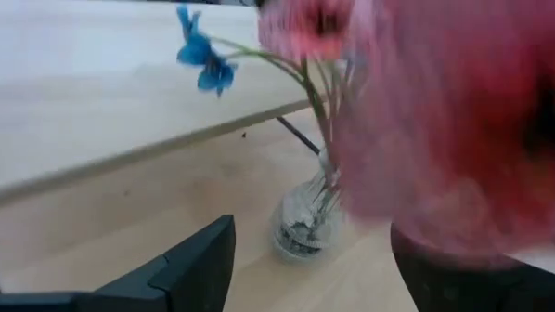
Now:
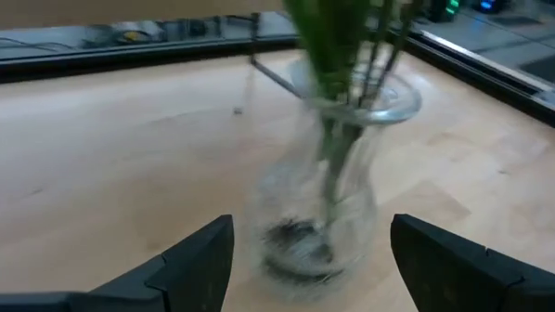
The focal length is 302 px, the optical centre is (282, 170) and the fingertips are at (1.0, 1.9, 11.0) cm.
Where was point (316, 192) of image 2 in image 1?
[317, 207]
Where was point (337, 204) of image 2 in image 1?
[325, 214]
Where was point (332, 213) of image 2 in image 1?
[322, 220]
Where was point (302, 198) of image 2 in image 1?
[310, 209]
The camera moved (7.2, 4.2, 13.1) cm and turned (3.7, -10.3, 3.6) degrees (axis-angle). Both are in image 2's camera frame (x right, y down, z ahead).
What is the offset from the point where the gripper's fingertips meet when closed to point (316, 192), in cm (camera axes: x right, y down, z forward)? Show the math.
Match in image 1: (317, 207)
Lens distortion: small
Without the rotation = (317, 207) rotated by (-3.7, 10.3, -3.6) degrees = (378, 225)
Shift in x = 378 - 316 = 62 px
Pixels from centre = 378 - 282 = 96 px
Depth = (focal length * move right - pixels from centre * move ahead) / shift = (302 * 7.2 - 96 * 13.1) / 62 = (2174.4 - 1257.6) / 62 = 916.8 / 62 = 14.8 cm
Right of the camera = (x - centre x) * depth / focal length = (316 - 282) * 14.8 / 302 = 1.7 cm
Down from the camera = (y - centre y) * depth / focal length = (192 - 170) * 14.8 / 302 = 1.1 cm
From the fingertips = (right, down, depth) - fingertips = (1.7, 1.1, 14.8) - (1.0, 1.9, 11.0) = (0.7, -0.8, 3.8) cm
Would closing now pinch that exact spot? no
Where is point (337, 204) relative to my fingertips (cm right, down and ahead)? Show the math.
Match in image 1: (325, 214)
Lens distortion: small
Without the rotation = (325, 214) rotated by (-3.7, 10.3, -3.6) degrees = (387, 232)
Shift in x = 387 - 337 = 50 px
Pixels from centre = 387 - 282 = 105 px
Depth = (focal length * move right - pixels from centre * move ahead) / shift = (302 * 7.2 - 105 * 13.1) / 50 = (2174.4 - 1375.5) / 50 = 798.9 / 50 = 16.0 cm
Right of the camera = (x - centre x) * depth / focal length = (337 - 282) * 16.0 / 302 = 2.9 cm
Down from the camera = (y - centre y) * depth / focal length = (204 - 170) * 16.0 / 302 = 1.8 cm
From the fingertips = (right, down, depth) - fingertips = (2.9, 1.8, 16.0) - (1.0, 1.9, 11.0) = (1.9, -0.1, 5.0) cm
Would closing now pinch that exact spot? no
